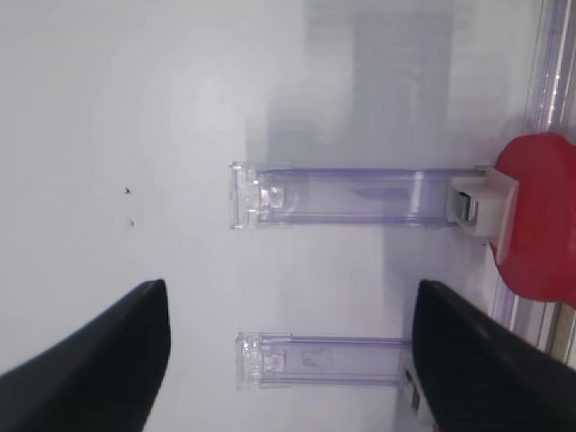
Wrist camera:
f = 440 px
Between the point at (359, 316) and the point at (281, 95), the greater distance from the camera belongs to the point at (359, 316).
Between the point at (472, 266) and the point at (155, 29), the greater distance from the camera belongs to the point at (472, 266).
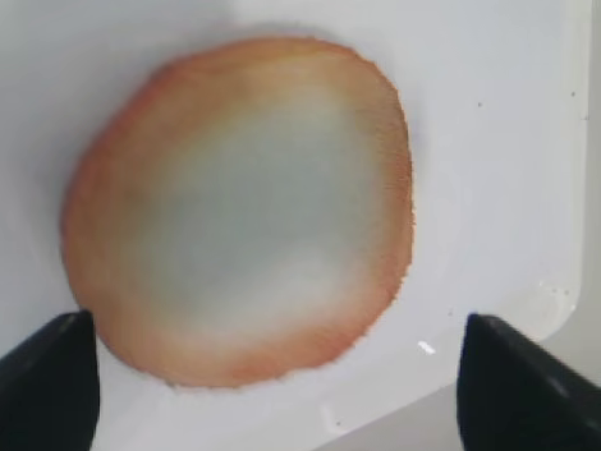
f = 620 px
Between the point at (287, 136) and the point at (504, 17), the greater distance from the camera belongs to the point at (504, 17).
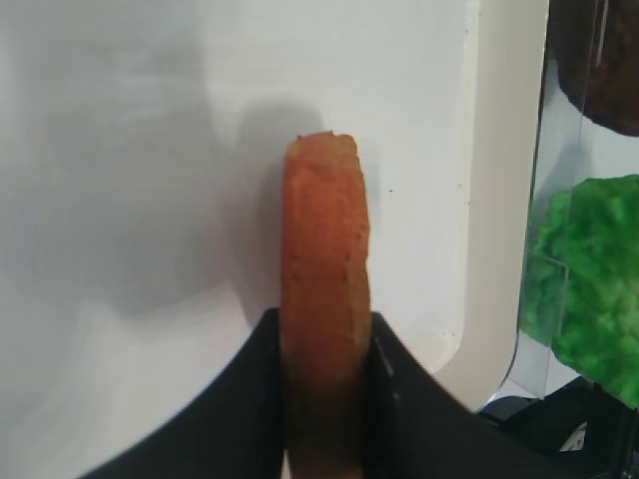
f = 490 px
Between the point at (266, 295) and the point at (175, 432), the greater distance from the camera belongs to the point at (266, 295).
